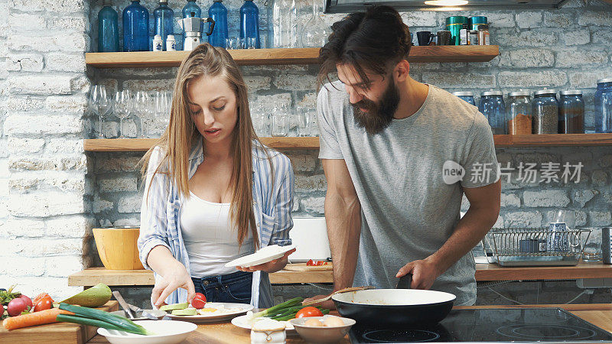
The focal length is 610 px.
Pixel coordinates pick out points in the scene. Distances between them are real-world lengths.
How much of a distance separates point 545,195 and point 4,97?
329 cm

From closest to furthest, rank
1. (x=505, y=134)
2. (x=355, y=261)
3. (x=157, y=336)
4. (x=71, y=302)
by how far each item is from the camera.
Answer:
(x=157, y=336) < (x=71, y=302) < (x=355, y=261) < (x=505, y=134)

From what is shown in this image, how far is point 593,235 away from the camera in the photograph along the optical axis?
363cm

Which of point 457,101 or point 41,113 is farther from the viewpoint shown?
point 41,113

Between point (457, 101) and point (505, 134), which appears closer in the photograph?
point (457, 101)

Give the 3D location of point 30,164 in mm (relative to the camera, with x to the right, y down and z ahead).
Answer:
(-1530, -40, 3359)

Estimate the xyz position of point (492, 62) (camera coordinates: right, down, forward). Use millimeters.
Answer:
(1115, -657, 3625)

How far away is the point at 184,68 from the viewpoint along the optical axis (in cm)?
195

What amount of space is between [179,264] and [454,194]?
909 millimetres

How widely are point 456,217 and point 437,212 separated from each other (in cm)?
11

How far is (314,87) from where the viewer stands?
11.9 feet

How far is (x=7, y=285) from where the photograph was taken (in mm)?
3350

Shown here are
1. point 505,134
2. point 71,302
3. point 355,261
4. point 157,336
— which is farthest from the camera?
point 505,134

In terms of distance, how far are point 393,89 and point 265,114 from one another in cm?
157

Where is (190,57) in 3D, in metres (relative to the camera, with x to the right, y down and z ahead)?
(-0.38, -0.37, 1.98)

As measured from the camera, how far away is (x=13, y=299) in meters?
1.47

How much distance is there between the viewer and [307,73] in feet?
11.9

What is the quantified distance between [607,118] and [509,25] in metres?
0.78

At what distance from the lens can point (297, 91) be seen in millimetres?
3637

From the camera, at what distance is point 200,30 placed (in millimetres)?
3373

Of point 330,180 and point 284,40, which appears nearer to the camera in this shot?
point 330,180

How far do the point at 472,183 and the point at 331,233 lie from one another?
0.48 m

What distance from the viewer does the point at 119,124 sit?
3559 mm
